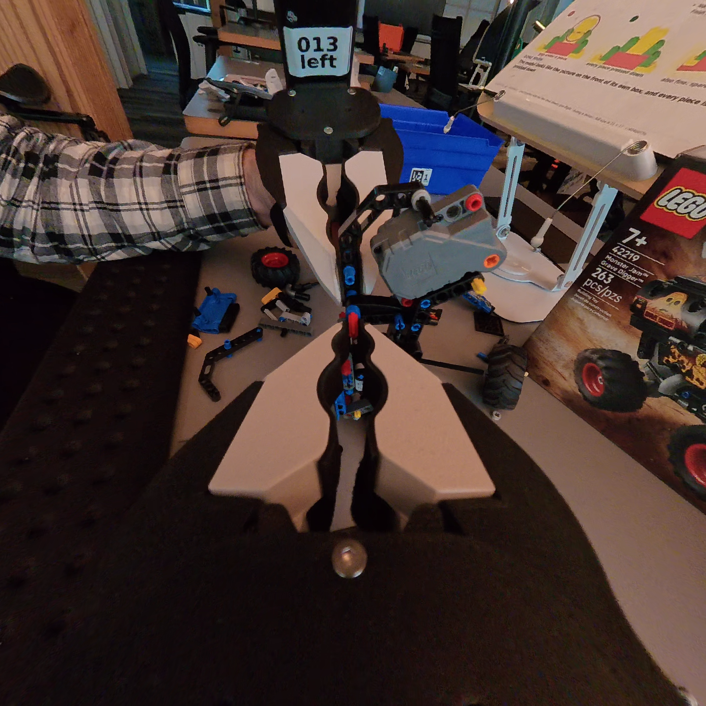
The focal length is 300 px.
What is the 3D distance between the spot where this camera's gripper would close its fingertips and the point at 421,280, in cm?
4.1

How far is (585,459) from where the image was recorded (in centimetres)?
24.5

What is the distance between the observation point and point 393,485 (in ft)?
0.229

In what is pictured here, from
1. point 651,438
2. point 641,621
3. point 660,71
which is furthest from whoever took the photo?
point 660,71

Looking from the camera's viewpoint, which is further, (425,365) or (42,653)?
(425,365)

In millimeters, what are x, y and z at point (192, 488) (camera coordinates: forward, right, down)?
(64, -35, 29)

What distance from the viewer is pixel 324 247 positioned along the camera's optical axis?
157 mm

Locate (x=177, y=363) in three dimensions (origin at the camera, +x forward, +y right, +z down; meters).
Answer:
(0.247, -0.146, 0.009)

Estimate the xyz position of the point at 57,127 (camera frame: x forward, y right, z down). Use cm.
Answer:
(51.0, -50.9, -38.9)

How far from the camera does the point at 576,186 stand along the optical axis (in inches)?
90.30

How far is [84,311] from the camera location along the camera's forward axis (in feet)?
0.853

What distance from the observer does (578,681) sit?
0.125 ft

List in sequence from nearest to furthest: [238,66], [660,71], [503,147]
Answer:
[660,71]
[238,66]
[503,147]

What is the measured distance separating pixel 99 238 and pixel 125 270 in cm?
3.6

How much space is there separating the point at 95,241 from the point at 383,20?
6437 mm

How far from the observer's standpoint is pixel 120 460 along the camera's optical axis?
0.598 ft

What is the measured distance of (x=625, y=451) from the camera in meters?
0.254

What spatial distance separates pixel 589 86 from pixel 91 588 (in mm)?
543

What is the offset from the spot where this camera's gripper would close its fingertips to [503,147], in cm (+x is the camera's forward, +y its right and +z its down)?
(214.1, 116.5, -157.8)

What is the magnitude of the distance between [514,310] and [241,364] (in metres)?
0.322

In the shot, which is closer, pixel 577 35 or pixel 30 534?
pixel 30 534

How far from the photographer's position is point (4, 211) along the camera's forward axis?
0.268m

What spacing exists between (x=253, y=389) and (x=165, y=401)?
0.171 m

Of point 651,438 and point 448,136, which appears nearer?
point 651,438

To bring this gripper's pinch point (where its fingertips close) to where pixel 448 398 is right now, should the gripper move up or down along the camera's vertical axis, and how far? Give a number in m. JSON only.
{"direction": "down", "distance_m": 0.028}

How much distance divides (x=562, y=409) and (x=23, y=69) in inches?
34.59

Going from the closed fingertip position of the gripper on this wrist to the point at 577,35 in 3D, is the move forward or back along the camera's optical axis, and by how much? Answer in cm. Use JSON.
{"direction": "forward", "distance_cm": 17.4}
